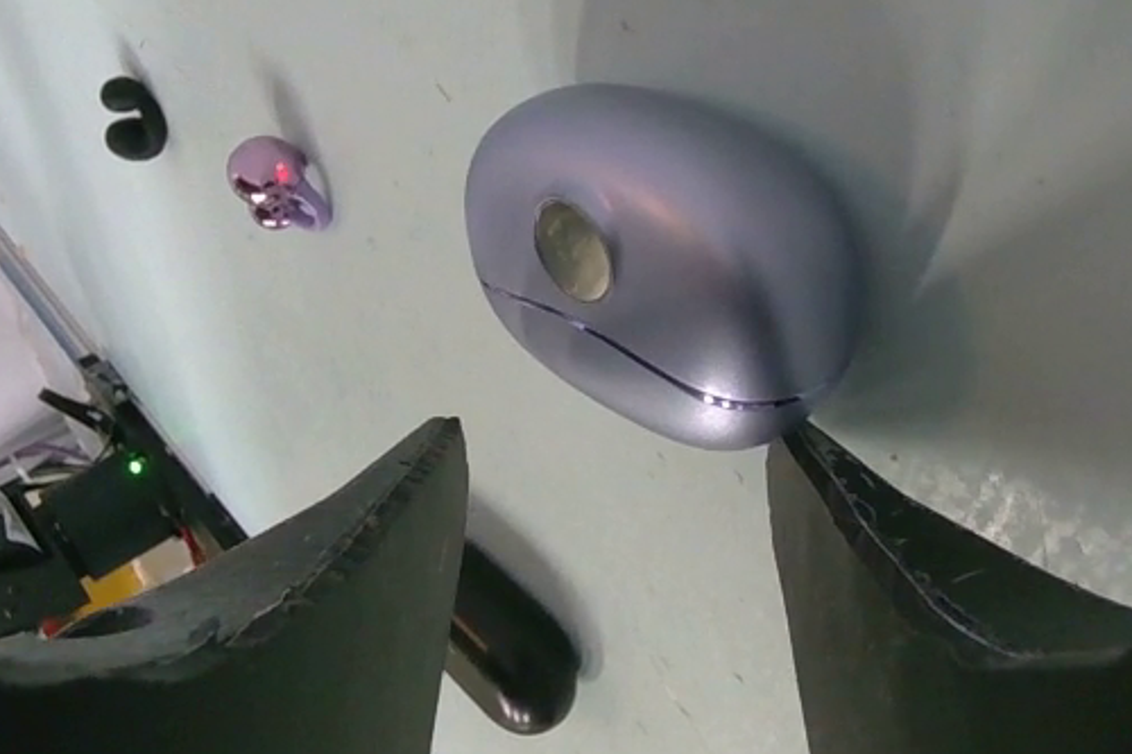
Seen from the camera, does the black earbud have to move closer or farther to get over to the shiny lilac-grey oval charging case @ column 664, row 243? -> closer
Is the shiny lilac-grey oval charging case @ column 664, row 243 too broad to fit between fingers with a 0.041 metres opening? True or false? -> true
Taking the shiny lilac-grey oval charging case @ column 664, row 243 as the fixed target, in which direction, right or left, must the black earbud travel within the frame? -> right
